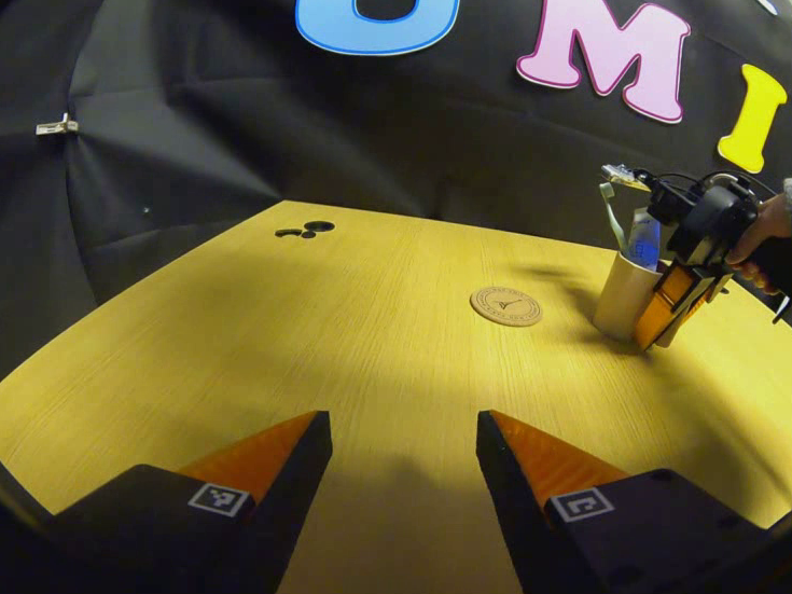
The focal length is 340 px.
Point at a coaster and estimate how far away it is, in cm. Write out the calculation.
Pixel: (504, 306)
Edges: (472, 294), (540, 317)
Size in pixels = √((540 − 472)² + (317 − 294)²) = 72 px
True size ≈ 8.8 cm
Depth = focal length × true size / size in pixels = 340 × 8.8 / 72 = 41.6 cm
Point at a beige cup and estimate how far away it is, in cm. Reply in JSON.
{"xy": [624, 295], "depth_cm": 33.4}
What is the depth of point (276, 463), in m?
0.096
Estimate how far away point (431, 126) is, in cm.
56.2
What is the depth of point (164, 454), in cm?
14.7
